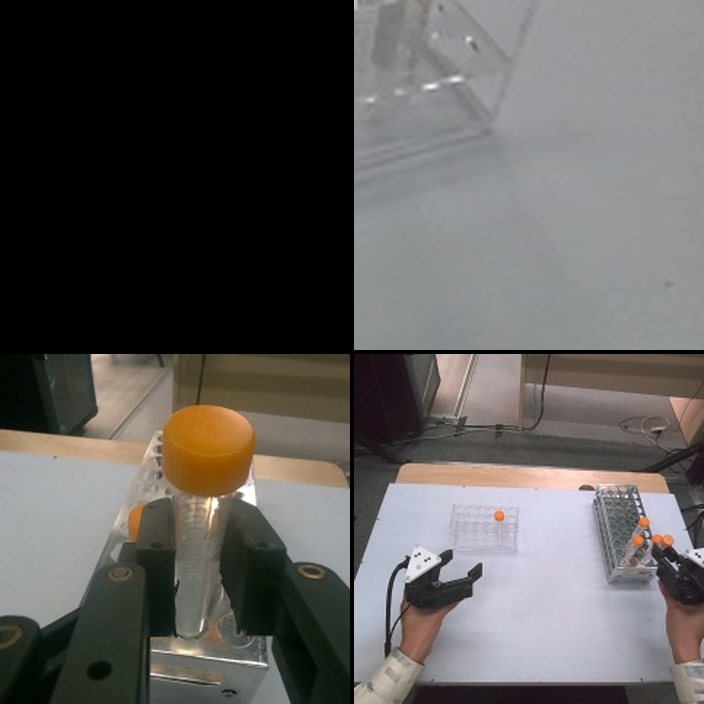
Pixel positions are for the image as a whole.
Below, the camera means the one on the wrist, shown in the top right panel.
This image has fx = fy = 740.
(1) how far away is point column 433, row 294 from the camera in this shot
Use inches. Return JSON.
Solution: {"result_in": 8.7}
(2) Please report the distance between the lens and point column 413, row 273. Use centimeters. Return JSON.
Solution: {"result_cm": 22.3}
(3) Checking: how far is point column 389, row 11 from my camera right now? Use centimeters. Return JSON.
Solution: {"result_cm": 21.0}
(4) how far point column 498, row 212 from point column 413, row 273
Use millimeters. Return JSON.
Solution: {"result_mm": 40}
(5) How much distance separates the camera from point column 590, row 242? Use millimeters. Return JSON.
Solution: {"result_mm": 252}
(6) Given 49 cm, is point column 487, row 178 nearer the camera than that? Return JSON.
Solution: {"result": true}
